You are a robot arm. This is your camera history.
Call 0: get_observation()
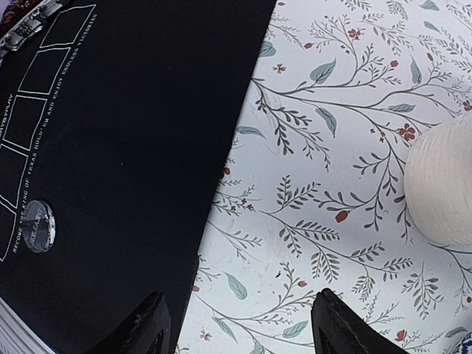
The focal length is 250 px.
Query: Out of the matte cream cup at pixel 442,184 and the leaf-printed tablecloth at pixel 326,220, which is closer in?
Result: The matte cream cup
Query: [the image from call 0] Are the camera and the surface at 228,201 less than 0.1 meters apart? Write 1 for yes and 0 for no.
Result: 0
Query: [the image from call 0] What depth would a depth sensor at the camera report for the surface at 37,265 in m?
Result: 0.216 meters
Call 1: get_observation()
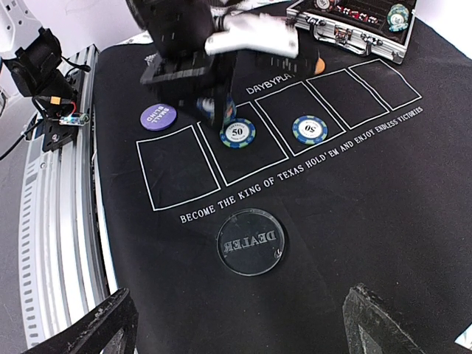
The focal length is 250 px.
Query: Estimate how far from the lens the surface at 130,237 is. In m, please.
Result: 0.221 meters
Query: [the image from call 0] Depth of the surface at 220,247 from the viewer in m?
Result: 0.192 meters
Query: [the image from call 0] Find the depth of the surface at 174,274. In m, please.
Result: 0.192 meters
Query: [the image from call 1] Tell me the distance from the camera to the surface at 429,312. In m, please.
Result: 0.162 meters
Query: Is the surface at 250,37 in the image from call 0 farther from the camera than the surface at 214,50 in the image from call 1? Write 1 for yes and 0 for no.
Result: 1
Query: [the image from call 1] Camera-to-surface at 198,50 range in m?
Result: 0.187 meters
